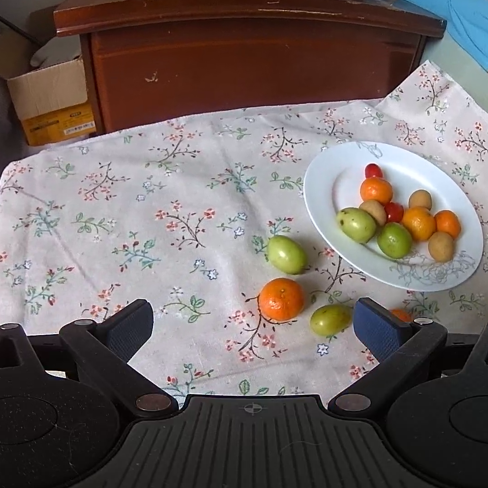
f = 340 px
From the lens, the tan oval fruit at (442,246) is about 27.9 cm away.
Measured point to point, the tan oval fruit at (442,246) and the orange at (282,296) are 16.1 cm apart.
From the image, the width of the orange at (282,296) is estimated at 3.3 cm.
